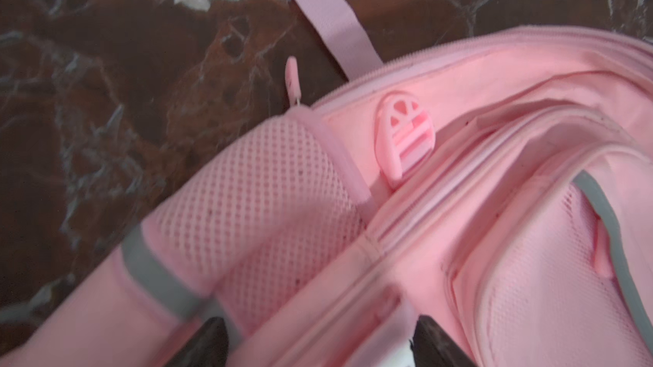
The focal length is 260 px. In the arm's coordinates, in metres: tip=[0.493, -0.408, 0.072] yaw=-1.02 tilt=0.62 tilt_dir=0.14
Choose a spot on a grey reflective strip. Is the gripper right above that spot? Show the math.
Grey reflective strip: pixel (583, 181)
Going straight down, the gripper lands at: (319, 330)
Gap right in the picture ≈ 0.132 m
Gap up in the picture ≈ 0.053 m
Picture right, in the arm's axes = (cos(yaw), sin(yaw)) = (cos(-1.02), sin(-1.02)) = (0.523, -0.852)
Picture up, in the arm's axes = (-sin(yaw), cos(yaw)) = (0.852, 0.523)
Move = gap right * picture right + gap up * picture up = 0.132 * (0.523, -0.852) + 0.053 * (0.852, 0.523) = (0.114, -0.085) m
Goal = tip + move = (0.493, -0.408) + (0.114, -0.085) = (0.607, -0.493) m
Distance to move = sqrt(0.114^2 + (-0.085)^2) = 0.142 m
Lined up (within 0.02 m)? 0.142 >= 0.02, so no
